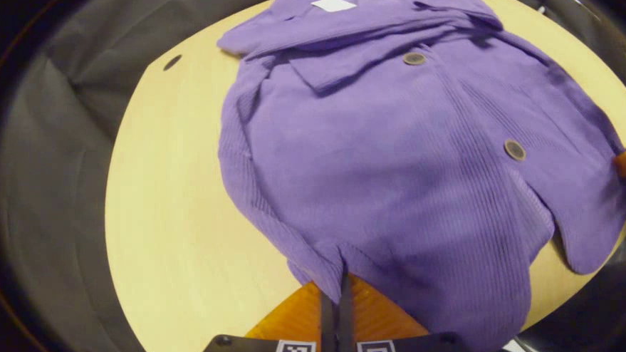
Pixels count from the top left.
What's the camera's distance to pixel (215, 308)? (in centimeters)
15.4 centimeters.
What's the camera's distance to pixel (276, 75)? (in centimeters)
21.3 centimeters.
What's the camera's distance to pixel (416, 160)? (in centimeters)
13.5 centimeters.
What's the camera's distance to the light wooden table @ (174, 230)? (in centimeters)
19.9 centimeters.
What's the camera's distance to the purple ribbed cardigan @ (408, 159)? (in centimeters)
13.7 centimeters.
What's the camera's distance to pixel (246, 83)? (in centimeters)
20.4 centimeters.
